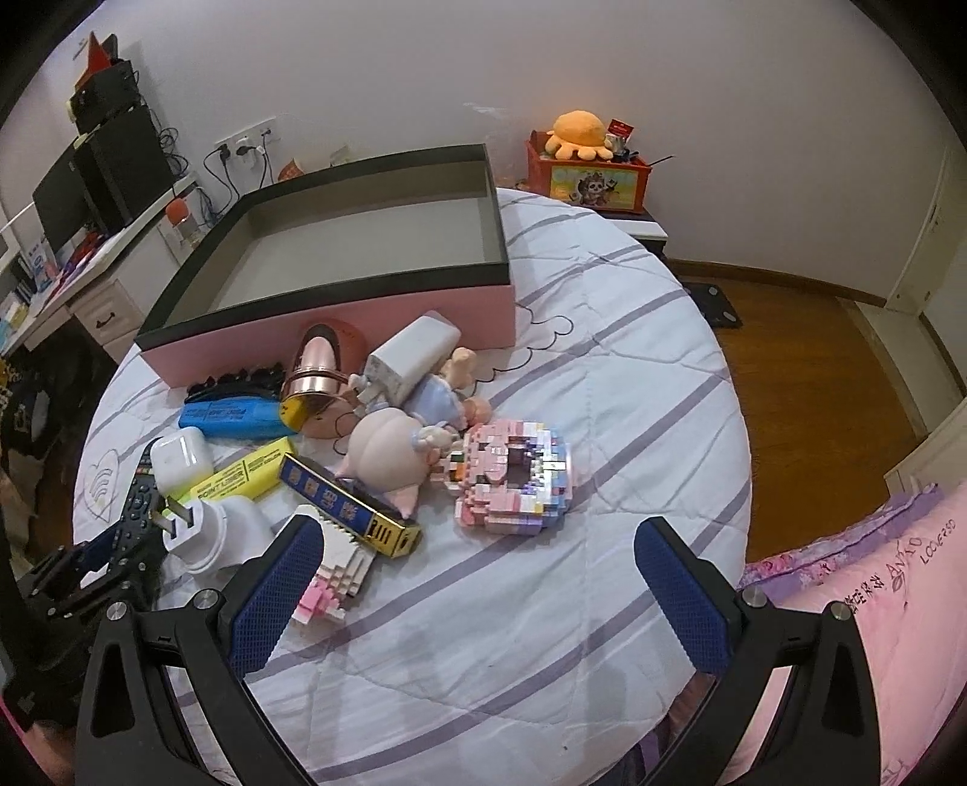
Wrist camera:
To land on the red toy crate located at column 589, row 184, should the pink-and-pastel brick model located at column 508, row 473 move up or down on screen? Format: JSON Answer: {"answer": "up"}
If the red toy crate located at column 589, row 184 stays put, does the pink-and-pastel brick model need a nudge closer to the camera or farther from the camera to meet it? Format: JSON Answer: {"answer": "farther"}
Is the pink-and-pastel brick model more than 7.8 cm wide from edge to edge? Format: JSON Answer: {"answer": false}
